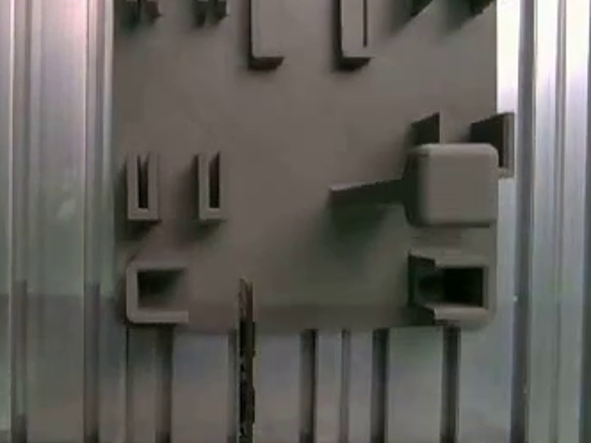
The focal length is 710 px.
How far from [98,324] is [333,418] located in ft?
0.457

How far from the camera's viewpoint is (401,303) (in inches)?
15.46

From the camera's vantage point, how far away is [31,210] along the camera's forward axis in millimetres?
366

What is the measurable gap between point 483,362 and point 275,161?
6.35 inches

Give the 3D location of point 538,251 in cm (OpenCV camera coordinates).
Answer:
(13.3, 1.7, 41.1)

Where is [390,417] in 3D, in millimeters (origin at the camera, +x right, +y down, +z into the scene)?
(52, 109, 397)

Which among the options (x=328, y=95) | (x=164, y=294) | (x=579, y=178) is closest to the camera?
(x=164, y=294)

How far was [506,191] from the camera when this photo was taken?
409 millimetres

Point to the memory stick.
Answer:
[244, 360]

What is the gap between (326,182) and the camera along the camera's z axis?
38.6 centimetres

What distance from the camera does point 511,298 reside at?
408 mm

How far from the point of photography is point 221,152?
356 millimetres

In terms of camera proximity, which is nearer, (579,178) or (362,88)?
(362,88)

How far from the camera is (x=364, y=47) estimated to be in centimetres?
37.9

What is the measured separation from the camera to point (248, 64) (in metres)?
0.380

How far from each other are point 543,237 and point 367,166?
108 millimetres

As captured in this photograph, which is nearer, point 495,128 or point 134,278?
point 134,278

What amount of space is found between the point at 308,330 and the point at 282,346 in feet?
0.056
